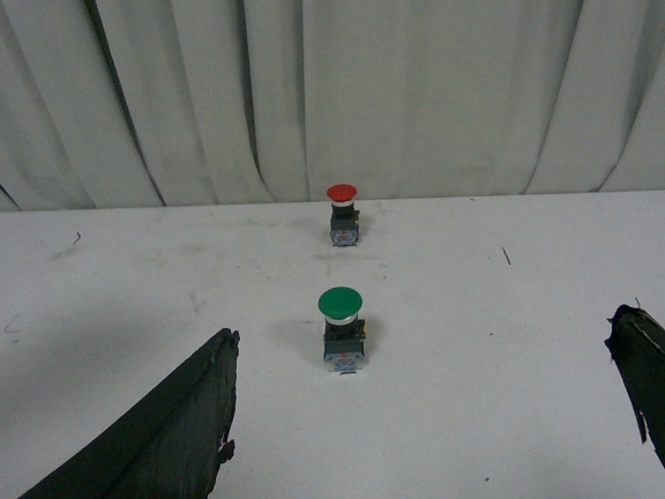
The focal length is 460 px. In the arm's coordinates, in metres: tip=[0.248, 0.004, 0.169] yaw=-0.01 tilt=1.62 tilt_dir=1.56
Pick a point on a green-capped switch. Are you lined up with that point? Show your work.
Green-capped switch: at (340, 328)
Spot straight below the gripper: below the image
Error right in the image ≈ -0.039 m
Error up in the image ≈ 0.226 m
Image right, in the arm's axes = (cos(yaw), sin(yaw)) = (cos(-0.01), sin(-0.01)) = (1.000, -0.010)
Image up, in the arm's axes = (-sin(yaw), cos(yaw)) = (0.010, 1.000)
Move = error right × image right + error up × image up = -0.039 × (1.000, -0.010) + 0.226 × (0.010, 1.000) = (-0.037, 0.226) m
Target = tip + move = (0.248, 0.004) + (-0.037, 0.226) = (0.211, 0.230) m
Distance to move = √((-0.037)² + 0.226²) = 0.229 m
Lined up (within 0.02 m)? 0.229 ≥ 0.02, so no
